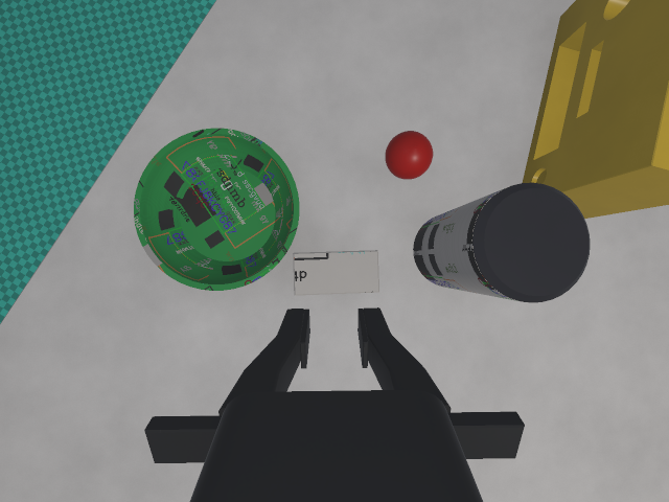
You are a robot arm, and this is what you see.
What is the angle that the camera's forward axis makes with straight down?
3 deg
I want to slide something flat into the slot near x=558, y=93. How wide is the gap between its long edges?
3.1 centimeters
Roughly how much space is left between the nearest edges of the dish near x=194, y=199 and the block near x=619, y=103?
19.8 centimeters
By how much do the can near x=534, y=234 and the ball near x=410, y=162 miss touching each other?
3.7 centimeters
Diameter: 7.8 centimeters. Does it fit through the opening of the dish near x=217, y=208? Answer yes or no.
yes
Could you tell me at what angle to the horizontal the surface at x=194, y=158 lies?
56 deg
